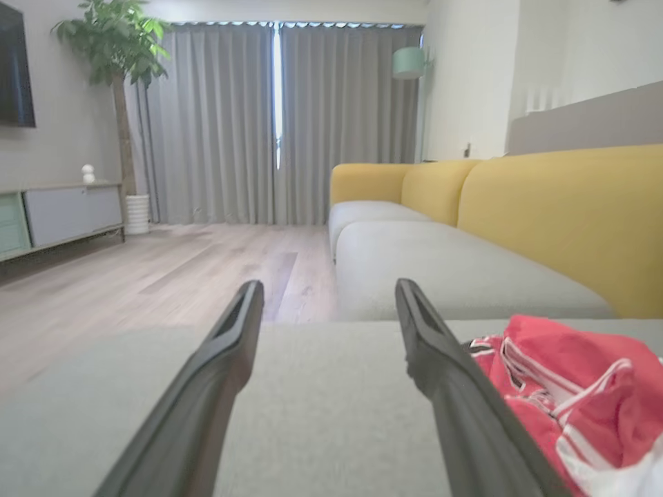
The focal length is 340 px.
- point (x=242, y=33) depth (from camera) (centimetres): 347.3
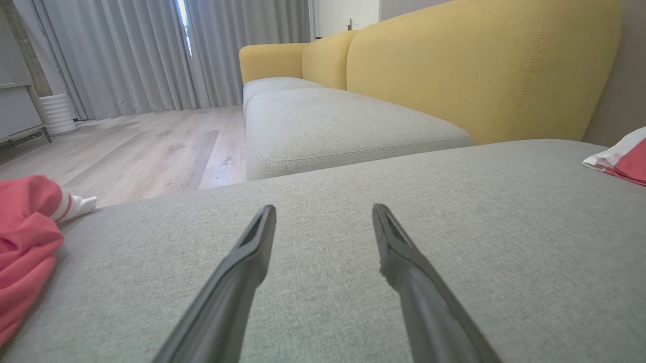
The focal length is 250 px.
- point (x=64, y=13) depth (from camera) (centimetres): 239.9
